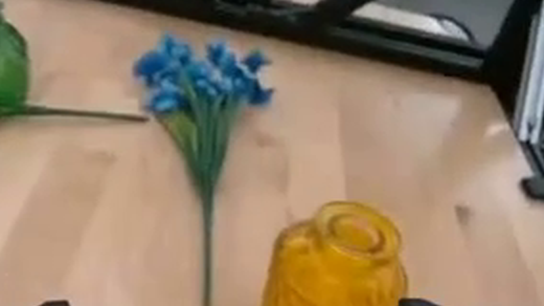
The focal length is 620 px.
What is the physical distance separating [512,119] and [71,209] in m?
0.485

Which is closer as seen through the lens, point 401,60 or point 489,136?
point 489,136

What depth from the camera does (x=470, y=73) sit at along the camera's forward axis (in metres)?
0.771

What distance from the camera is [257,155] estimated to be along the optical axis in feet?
1.777

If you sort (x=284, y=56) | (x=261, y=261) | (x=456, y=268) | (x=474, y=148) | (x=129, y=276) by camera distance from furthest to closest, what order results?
1. (x=284, y=56)
2. (x=474, y=148)
3. (x=456, y=268)
4. (x=261, y=261)
5. (x=129, y=276)

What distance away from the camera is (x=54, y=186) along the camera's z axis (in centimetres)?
44.1

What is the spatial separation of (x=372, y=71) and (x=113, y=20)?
0.295 meters

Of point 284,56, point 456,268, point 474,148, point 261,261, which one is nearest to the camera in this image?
point 261,261

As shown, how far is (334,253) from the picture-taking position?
313mm

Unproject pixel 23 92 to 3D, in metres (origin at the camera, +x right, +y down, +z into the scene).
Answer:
(-0.210, -0.052, 0.509)

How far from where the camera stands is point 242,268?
423 millimetres

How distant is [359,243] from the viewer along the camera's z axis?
32.3 centimetres

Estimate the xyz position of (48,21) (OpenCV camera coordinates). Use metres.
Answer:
(-0.237, -0.139, 0.649)

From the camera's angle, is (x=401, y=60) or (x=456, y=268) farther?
(x=401, y=60)

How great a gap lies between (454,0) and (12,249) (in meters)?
3.755

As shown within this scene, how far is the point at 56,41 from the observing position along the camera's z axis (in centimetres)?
62.2

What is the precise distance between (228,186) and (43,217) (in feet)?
0.493

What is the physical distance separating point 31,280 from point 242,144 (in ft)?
0.781

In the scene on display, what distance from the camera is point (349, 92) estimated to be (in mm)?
680

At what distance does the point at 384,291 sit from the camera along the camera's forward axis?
31.5 cm

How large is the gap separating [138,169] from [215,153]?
64 mm

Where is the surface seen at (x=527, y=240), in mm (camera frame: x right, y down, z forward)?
(206, 73, 540)
